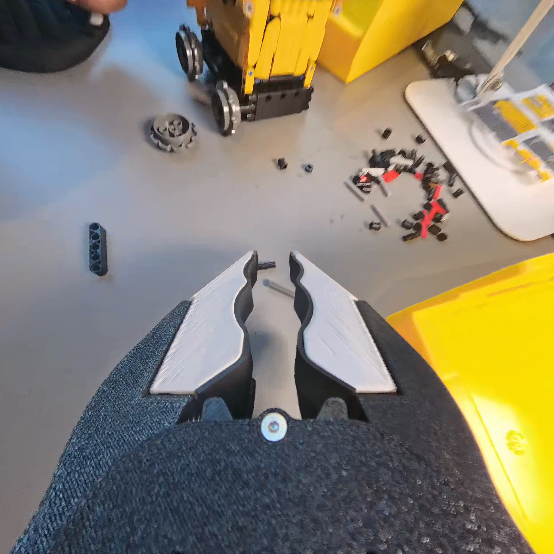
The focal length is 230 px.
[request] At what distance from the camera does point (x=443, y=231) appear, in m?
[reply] 0.219 metres
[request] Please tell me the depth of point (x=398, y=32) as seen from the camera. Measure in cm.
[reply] 26.1 centimetres
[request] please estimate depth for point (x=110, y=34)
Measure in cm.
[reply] 24.8 centimetres
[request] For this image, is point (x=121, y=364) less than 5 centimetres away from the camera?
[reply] no
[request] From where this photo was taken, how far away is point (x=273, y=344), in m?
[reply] 0.165 metres
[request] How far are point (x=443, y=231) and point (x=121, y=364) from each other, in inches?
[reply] 10.3 inches
